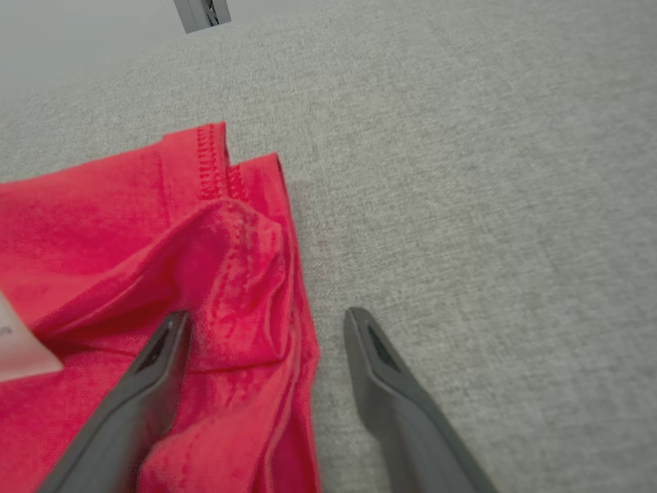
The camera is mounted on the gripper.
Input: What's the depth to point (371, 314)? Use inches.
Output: The camera is 3.8in from point (371, 314).
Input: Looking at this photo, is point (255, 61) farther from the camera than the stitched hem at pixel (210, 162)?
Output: Yep
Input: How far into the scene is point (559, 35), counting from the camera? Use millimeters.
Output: It's roughly 177mm from the lens.
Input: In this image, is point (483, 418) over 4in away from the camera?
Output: Nope
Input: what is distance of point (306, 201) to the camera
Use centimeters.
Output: Approximately 12.4cm.
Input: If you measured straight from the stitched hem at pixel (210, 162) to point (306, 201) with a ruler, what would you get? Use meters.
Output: About 0.032m, straight-line.
